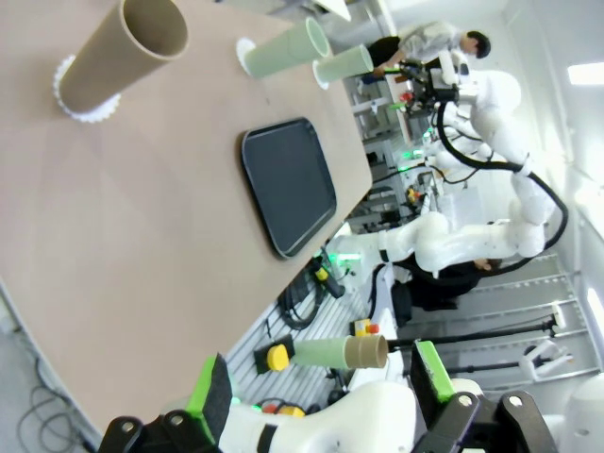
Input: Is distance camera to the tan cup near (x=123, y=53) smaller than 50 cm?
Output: yes
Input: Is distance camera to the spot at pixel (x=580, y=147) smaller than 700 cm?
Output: yes
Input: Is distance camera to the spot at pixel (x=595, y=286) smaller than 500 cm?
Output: yes
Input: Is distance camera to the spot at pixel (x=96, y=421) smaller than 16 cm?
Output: no
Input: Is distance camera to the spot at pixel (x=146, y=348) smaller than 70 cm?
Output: yes
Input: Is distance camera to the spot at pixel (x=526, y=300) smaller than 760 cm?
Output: yes
